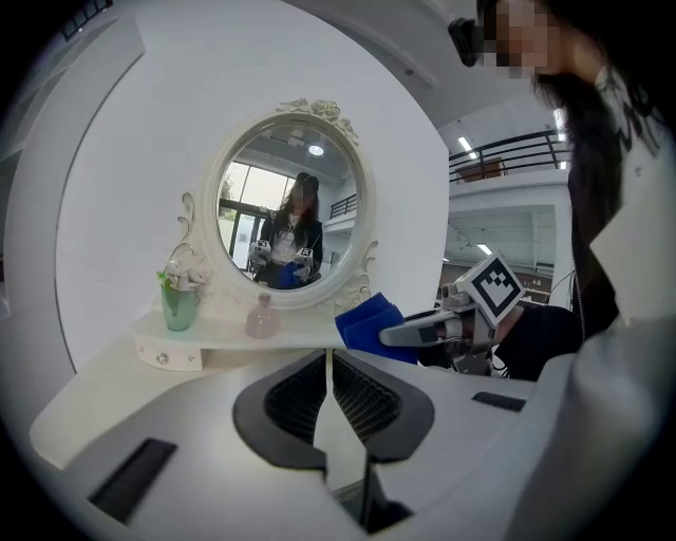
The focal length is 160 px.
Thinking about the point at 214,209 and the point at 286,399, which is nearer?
the point at 286,399

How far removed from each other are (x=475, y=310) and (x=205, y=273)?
1.740ft

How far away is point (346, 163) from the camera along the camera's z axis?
1.726ft

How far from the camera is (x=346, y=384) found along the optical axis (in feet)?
0.278

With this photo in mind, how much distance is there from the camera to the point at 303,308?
0.480 meters

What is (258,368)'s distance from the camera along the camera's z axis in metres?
0.072

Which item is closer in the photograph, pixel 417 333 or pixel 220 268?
pixel 417 333

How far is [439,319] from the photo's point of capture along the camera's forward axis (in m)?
0.166

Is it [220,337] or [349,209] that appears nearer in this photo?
[220,337]

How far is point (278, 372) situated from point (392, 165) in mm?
754

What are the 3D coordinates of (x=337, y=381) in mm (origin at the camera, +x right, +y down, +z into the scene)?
(1, 77, 95)

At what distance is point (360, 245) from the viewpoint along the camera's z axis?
0.537 meters

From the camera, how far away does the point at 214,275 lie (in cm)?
35.3

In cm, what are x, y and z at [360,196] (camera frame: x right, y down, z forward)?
(8.8, -26.6, 54.5)

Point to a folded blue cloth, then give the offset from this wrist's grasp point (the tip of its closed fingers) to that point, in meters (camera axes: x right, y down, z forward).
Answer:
(371, 322), offset (0.039, 0.020, 0.098)

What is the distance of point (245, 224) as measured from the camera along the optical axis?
15.80 inches

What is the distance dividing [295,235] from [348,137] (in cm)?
38.8

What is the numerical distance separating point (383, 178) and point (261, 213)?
46.9 centimetres
